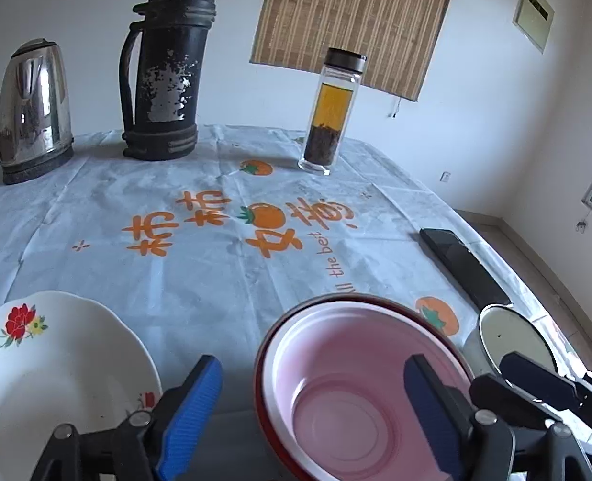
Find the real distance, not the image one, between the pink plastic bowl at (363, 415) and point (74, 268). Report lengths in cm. ~27.6cm
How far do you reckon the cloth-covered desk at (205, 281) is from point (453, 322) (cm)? ~24.8cm
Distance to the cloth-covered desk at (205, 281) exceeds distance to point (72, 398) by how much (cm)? ~11.9cm
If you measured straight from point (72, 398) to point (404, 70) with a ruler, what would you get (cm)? ~222.1cm
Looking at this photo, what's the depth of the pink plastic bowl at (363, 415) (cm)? ~15.5cm
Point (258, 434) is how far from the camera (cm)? ~14.8cm
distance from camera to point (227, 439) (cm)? ~14.1cm
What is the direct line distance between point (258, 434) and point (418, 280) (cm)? ~24.1cm
